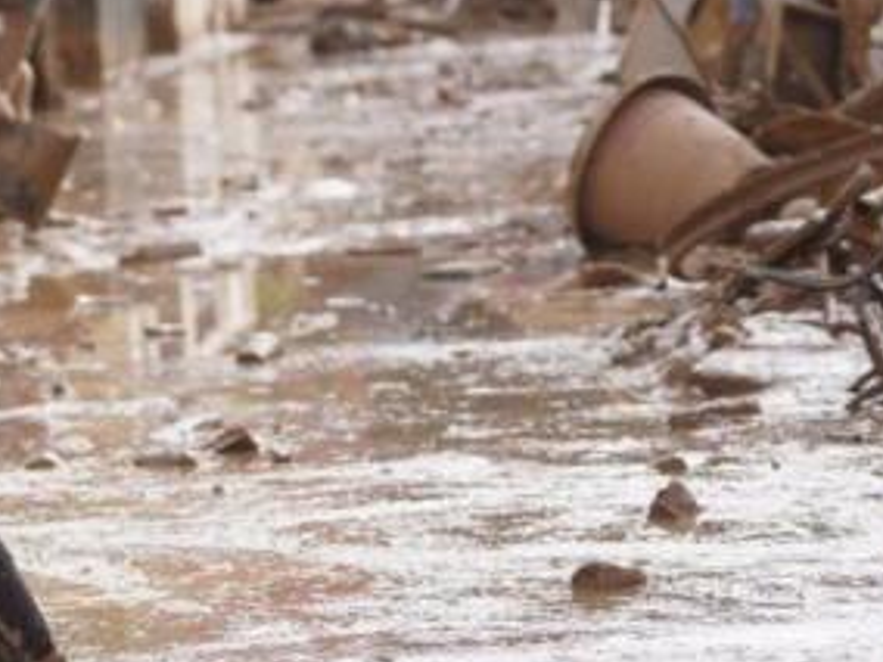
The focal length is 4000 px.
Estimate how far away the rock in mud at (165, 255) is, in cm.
1495.3
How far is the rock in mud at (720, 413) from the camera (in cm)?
966.4
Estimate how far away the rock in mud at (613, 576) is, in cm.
705.1
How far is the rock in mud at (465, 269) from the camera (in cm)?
1400.0
